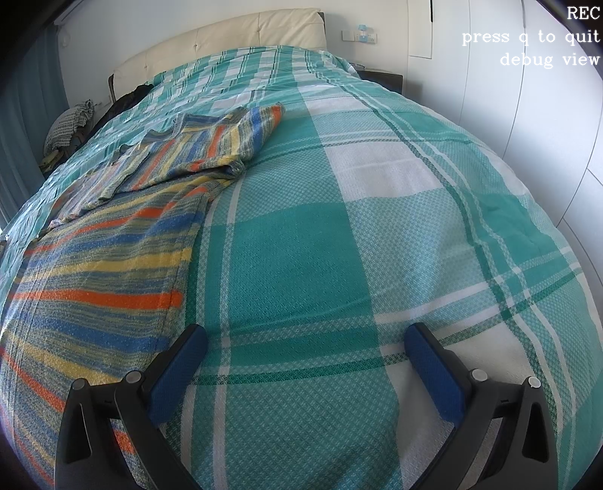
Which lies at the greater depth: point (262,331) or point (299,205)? Point (299,205), by depth.
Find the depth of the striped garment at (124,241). I'd estimate 13 centimeters.
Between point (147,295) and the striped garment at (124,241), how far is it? ~6 centimeters
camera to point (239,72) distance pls About 83 centimeters from the camera.
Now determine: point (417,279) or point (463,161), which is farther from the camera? Point (463,161) is deeper.
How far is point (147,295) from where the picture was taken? It's about 11 centimeters away.
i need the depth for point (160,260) Roughly 12 centimeters.
